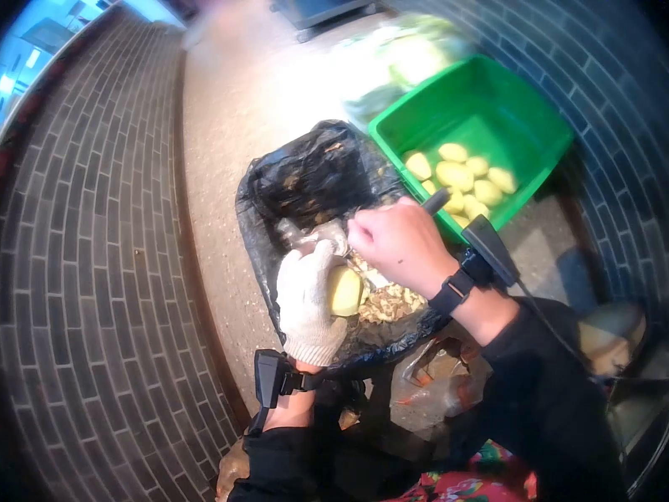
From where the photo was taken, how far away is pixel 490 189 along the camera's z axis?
25.97 inches

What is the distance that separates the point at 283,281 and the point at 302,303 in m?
0.042

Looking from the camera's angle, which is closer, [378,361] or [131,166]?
[378,361]

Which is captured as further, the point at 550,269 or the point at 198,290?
the point at 198,290

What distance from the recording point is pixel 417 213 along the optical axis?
0.254m

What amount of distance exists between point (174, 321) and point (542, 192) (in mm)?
1377

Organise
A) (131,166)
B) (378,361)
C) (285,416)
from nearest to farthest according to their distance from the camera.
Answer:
(285,416)
(378,361)
(131,166)

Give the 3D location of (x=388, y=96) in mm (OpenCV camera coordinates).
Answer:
(162, -466, 663)

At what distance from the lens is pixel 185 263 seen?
0.970 m

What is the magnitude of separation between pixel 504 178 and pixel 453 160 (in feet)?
0.583

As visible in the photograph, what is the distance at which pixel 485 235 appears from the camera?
0.202m

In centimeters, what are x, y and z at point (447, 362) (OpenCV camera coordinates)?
(36.7, 36.0, 71.9)

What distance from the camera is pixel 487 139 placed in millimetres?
664

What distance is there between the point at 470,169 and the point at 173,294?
1.103m

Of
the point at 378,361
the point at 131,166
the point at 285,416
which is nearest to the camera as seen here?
the point at 285,416

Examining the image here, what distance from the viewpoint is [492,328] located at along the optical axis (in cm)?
20.7

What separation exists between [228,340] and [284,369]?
815 millimetres

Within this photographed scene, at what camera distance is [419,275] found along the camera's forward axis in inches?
9.13

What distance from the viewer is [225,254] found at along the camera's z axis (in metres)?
0.989

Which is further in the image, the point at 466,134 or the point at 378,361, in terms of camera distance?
the point at 466,134

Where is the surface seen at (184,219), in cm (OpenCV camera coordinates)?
(-69.9, -15.0, 104.6)

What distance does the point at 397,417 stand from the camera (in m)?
0.729

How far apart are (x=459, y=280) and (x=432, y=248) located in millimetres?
42
